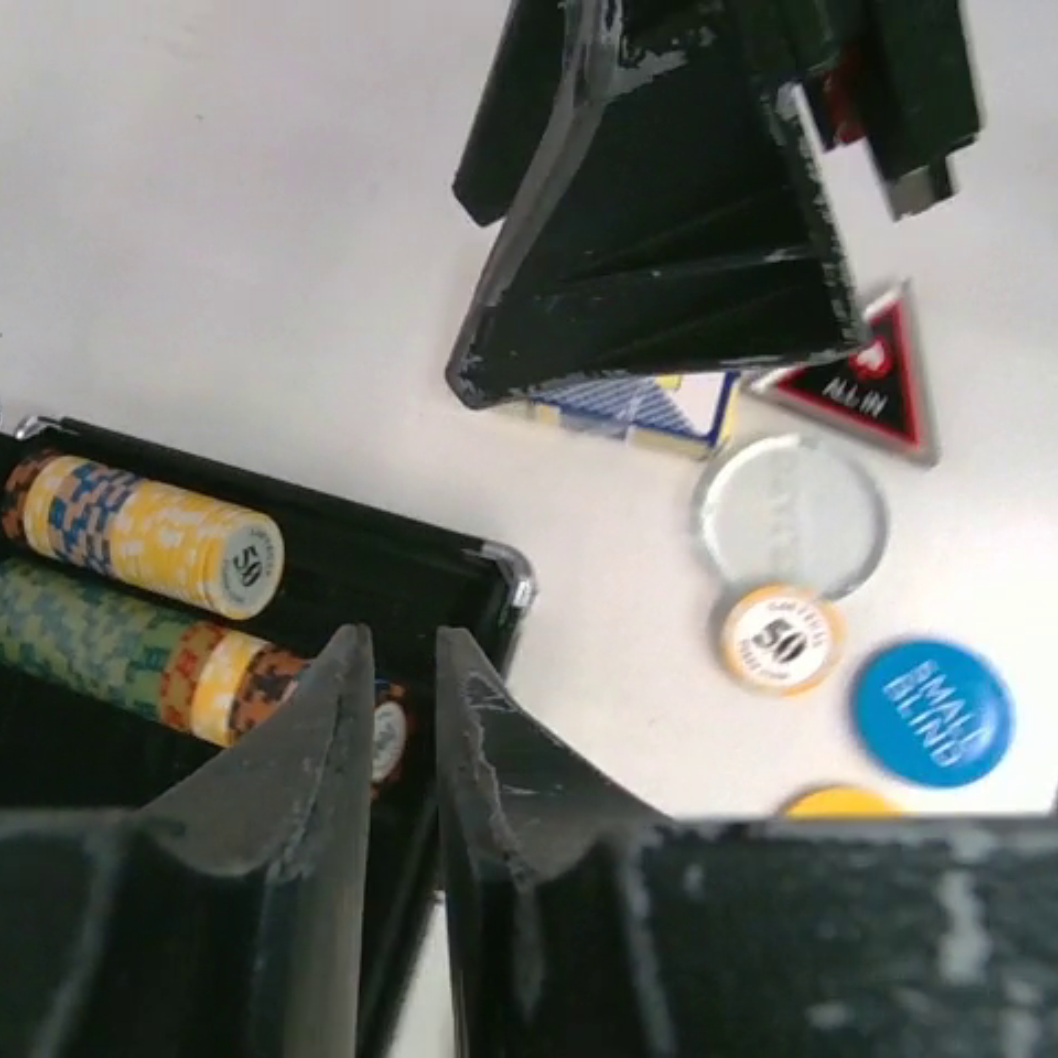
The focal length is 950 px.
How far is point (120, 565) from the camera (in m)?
0.341
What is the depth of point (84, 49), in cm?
43.4
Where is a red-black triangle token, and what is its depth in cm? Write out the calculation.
Position in the image: (858, 395)
Endpoints: (774, 401), (922, 373)
Size in the image = √((922 - 774)² + (401 - 373)²) = 151 px
Physical size ≈ 5.3 cm
Depth = focal length × physical size / size in the image = 950 × 5.3 / 151 = 33.3 cm
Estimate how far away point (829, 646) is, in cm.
32.8
